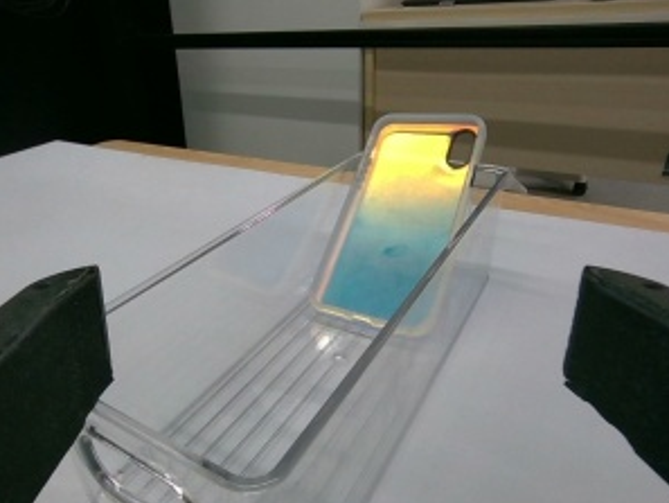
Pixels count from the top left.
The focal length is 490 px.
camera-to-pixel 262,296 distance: 26.3cm
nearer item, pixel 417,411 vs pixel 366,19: pixel 417,411
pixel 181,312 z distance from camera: 20.9cm
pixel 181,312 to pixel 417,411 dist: 11.3cm
